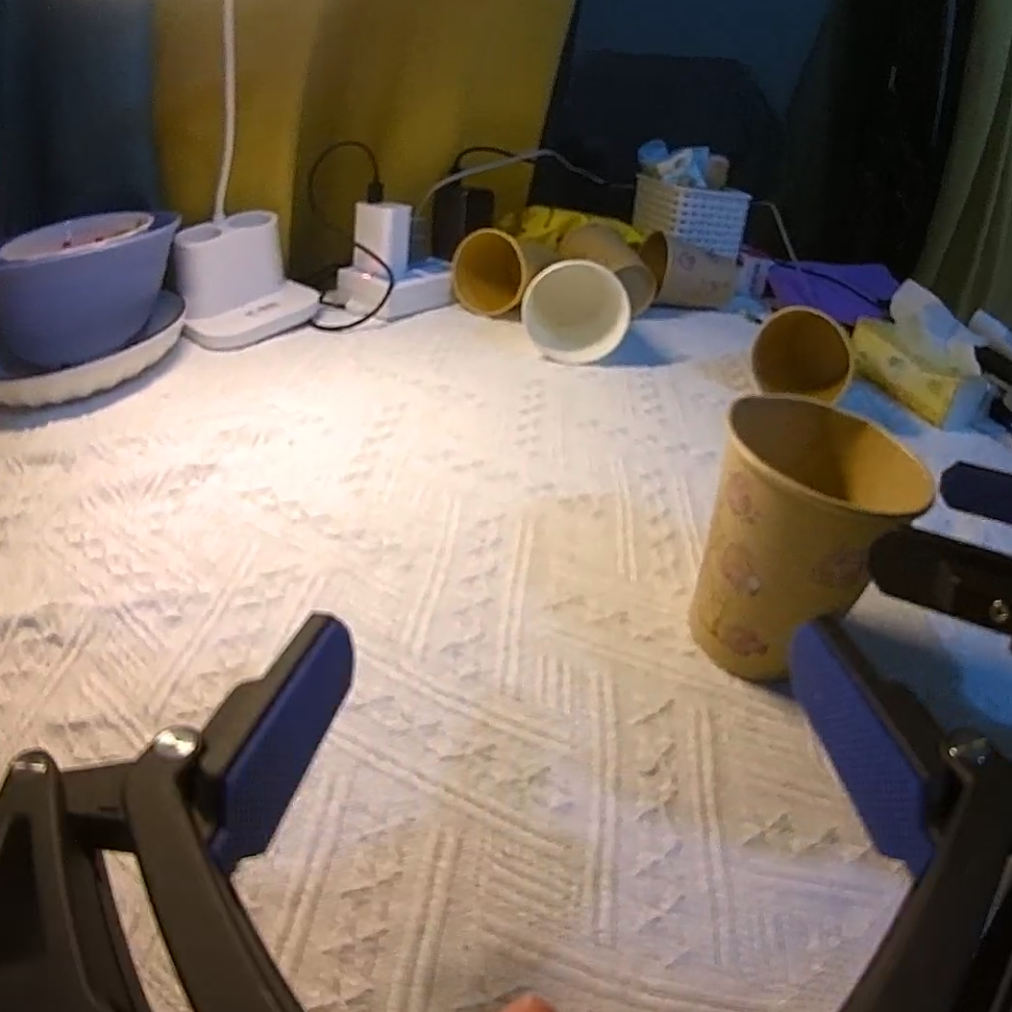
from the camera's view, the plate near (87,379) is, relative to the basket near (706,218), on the left.
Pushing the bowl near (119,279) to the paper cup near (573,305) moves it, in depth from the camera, farther
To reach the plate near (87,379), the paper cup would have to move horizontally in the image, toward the left.
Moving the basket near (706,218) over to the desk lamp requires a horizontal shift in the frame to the left.
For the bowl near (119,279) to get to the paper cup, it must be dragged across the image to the right.
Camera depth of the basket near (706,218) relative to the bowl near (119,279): farther.
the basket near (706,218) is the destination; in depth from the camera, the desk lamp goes farther
